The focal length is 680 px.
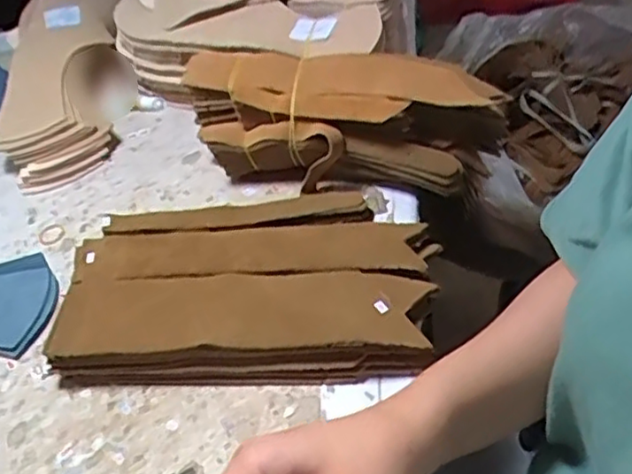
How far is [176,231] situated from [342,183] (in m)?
0.134

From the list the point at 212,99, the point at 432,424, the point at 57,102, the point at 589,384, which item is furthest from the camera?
the point at 57,102

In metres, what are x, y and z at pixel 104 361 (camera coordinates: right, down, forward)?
(-0.135, 0.079, 0.430)

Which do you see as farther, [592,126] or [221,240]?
[592,126]

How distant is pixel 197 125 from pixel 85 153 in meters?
0.105

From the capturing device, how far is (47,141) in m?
0.577

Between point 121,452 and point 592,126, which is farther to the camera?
point 592,126

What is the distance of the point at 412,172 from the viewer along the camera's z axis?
0.492 meters

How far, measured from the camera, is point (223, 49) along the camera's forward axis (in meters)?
0.550

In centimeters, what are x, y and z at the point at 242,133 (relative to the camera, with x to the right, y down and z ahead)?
(-5.6, -7.9, 51.5)

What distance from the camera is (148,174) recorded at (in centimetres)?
57.6

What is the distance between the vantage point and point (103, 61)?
64.8 centimetres

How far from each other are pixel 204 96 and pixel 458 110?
19.4 cm

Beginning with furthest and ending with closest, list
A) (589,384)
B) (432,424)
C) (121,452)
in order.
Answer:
1. (121,452)
2. (432,424)
3. (589,384)

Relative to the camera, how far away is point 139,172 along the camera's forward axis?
0.579m

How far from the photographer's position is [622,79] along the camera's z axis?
83.3 centimetres

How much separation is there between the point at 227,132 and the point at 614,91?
22.70 inches

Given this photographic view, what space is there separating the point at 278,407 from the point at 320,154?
0.622ft

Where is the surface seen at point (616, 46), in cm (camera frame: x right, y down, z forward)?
(37.7, -24.0, 84.9)

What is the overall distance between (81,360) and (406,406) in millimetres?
223

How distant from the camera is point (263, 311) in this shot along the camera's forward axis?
42.3 centimetres

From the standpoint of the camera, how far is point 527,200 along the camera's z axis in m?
0.670

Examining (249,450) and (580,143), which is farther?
(580,143)
